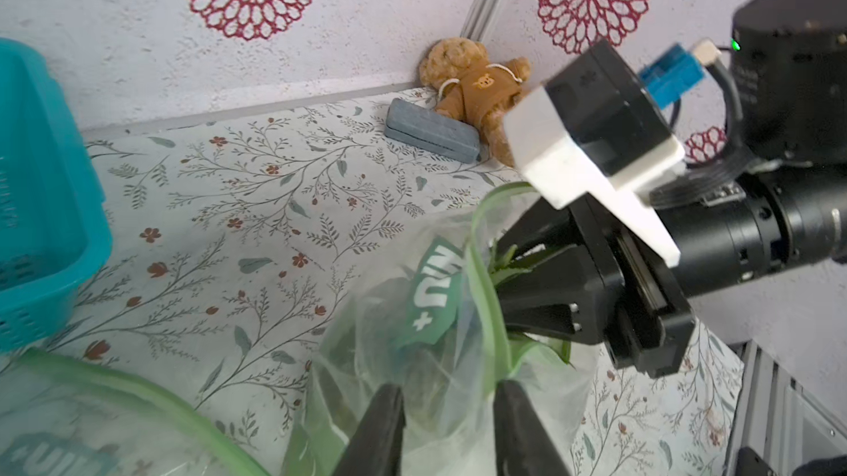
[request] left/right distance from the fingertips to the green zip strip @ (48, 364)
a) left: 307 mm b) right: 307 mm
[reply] a
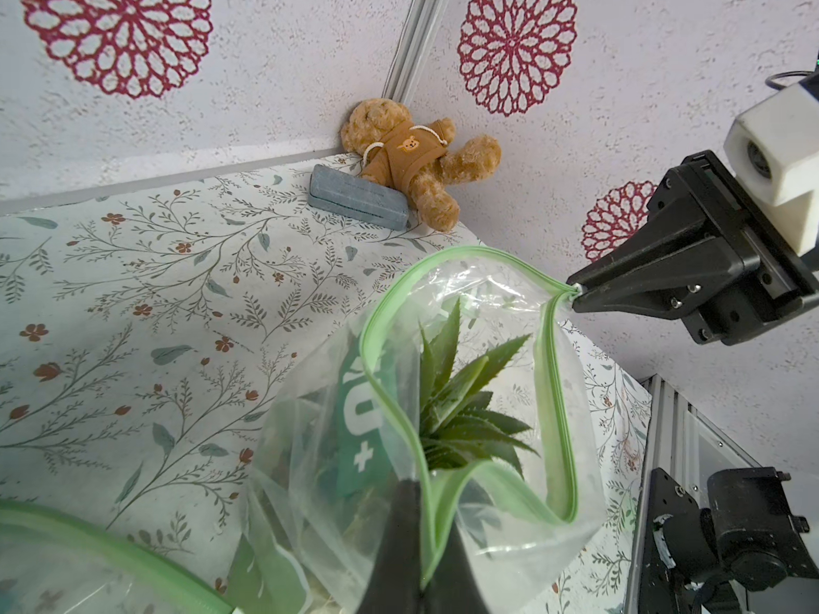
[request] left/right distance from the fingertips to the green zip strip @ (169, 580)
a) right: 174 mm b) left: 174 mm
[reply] b
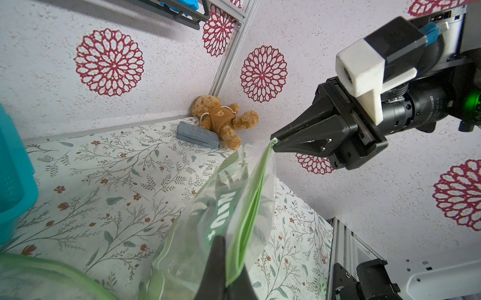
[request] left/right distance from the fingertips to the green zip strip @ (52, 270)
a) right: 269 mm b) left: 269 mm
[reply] b
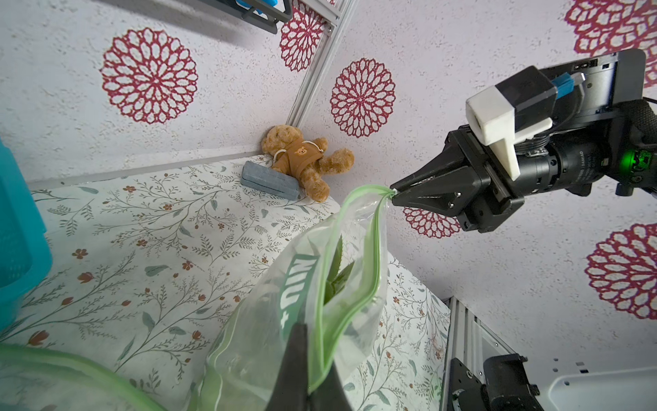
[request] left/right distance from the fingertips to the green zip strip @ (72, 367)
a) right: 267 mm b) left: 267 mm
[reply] b
